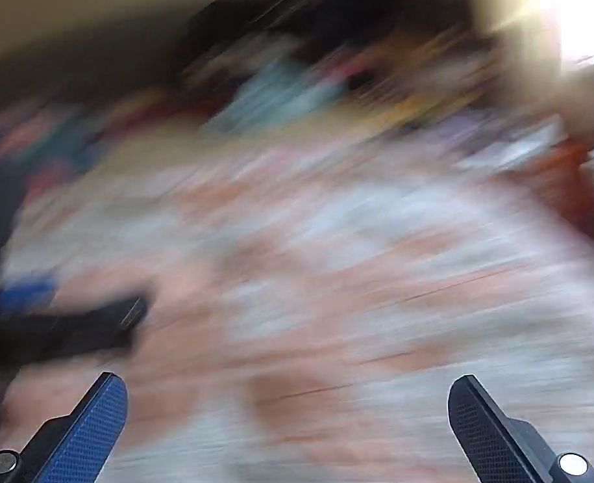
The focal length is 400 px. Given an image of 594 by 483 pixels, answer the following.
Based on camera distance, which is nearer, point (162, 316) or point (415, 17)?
point (162, 316)

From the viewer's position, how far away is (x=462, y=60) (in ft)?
4.92

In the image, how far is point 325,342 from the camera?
0.909 feet

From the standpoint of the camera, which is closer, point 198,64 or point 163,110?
point 198,64

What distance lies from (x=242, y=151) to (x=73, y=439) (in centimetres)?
73.7

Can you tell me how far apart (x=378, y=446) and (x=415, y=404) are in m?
0.04

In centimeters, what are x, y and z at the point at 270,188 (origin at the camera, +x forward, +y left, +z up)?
(57.9, 3.9, 7.8)

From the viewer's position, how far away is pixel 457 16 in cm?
144.3

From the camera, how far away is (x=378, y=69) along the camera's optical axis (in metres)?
1.52

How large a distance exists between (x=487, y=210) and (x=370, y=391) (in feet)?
0.97

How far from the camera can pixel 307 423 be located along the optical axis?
0.22 metres

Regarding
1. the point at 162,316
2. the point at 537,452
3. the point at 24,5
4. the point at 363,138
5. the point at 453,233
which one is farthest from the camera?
the point at 24,5

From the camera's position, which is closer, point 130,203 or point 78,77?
point 130,203

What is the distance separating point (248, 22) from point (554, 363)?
67.43 inches

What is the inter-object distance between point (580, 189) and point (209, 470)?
161.9 cm

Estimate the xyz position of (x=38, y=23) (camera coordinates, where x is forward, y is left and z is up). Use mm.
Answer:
(1601, 1396, 1231)

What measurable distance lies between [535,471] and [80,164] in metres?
1.27

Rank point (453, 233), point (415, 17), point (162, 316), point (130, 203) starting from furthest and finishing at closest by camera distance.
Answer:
1. point (415, 17)
2. point (130, 203)
3. point (453, 233)
4. point (162, 316)

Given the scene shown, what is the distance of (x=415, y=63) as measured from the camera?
1500 mm

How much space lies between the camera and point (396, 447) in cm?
19.9

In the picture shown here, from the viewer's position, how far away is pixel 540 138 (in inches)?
47.18

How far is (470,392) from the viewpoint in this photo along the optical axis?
9.6 cm

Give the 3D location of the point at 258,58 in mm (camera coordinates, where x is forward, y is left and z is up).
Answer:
(1502, 152, 746)
